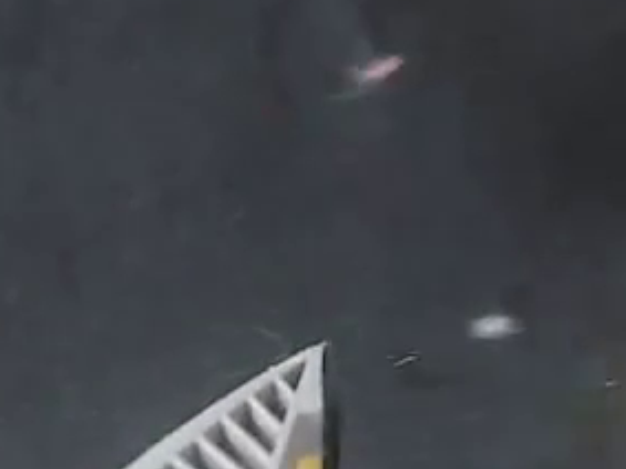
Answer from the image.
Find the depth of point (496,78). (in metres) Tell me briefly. The camera is separated from point (496,78) by 0.171 meters.
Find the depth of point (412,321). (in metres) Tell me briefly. The camera is separated from point (412,321) by 0.179 meters.
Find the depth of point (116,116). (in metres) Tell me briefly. The camera is separated from point (116,116) by 0.195 meters.
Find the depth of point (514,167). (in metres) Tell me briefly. The camera is separated from point (514,167) by 0.171 meters.
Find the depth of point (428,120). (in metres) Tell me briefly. The camera is separated from point (428,120) by 0.175 meters.
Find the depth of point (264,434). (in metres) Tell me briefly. The camera is separated from point (264,434) by 0.113 meters.
